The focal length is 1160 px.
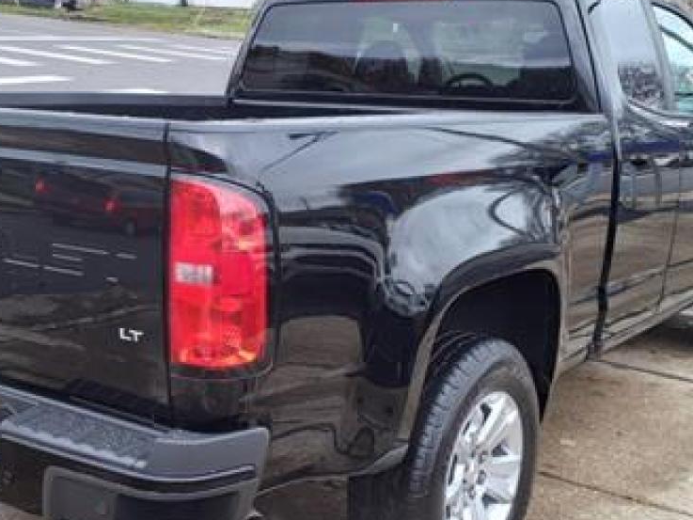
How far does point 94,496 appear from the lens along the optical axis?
2.53m

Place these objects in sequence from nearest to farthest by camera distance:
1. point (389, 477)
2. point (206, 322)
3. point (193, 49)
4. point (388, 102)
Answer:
1. point (206, 322)
2. point (389, 477)
3. point (388, 102)
4. point (193, 49)

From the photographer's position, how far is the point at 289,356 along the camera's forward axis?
2.63m

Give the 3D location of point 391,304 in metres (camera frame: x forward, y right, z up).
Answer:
(2.83, 0.11, -0.11)

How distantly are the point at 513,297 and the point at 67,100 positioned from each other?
186 centimetres

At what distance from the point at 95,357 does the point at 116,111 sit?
2069mm

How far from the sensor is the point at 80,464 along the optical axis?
2.53m

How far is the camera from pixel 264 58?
4.76 metres

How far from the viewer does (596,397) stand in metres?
5.40

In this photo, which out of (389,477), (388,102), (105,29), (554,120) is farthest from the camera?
(105,29)

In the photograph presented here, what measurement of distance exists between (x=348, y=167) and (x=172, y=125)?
48 centimetres

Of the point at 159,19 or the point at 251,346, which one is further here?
the point at 159,19

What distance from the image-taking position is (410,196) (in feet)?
9.58

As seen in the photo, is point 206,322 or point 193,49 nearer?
point 206,322

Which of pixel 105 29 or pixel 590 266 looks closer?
pixel 590 266

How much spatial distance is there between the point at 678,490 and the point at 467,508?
1.33 meters

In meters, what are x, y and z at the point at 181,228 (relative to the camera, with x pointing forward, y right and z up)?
(2.45, -0.35, 0.07)

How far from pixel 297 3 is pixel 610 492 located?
225cm

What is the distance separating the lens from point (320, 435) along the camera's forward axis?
109 inches

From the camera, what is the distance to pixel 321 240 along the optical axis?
266 cm

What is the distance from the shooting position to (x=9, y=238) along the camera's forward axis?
8.86 feet

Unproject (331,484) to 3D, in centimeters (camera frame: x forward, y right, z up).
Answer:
(426, -6, -83)

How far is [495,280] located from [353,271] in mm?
708
